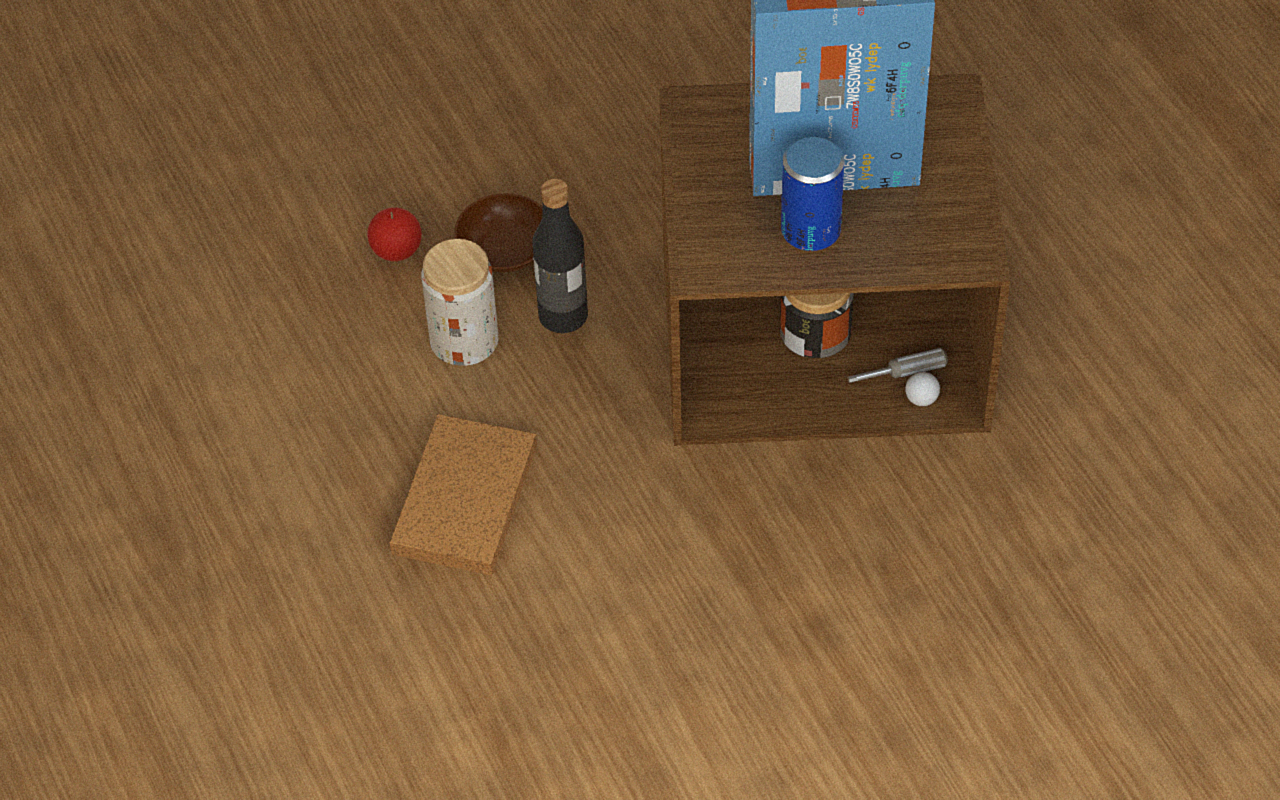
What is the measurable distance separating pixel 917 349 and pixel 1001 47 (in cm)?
51.3

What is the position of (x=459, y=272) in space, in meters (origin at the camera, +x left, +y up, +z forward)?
(0.208, 0.147, 3.371)

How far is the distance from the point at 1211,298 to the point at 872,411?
0.448m

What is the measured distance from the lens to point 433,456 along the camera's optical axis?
132.57 inches

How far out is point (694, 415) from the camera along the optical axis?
341.4 cm

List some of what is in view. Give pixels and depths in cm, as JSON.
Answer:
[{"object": "box", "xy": [464, 494], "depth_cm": 333.5}, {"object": "ball", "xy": [922, 389], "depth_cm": 338.5}]

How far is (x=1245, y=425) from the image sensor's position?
11.152 feet

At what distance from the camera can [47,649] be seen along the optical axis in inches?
128.11

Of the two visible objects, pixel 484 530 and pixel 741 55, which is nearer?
pixel 484 530

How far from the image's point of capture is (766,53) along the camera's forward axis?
10.072 ft

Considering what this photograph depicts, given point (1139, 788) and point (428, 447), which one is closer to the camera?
point (1139, 788)

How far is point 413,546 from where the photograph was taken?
3.294 m

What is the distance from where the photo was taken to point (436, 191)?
3.639 metres

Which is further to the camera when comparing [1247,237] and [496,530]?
[1247,237]

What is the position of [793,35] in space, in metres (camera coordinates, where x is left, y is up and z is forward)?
(-0.160, 0.381, 3.051)

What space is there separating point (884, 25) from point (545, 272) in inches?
22.52

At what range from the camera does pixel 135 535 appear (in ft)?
10.966

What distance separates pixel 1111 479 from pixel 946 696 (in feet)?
1.157
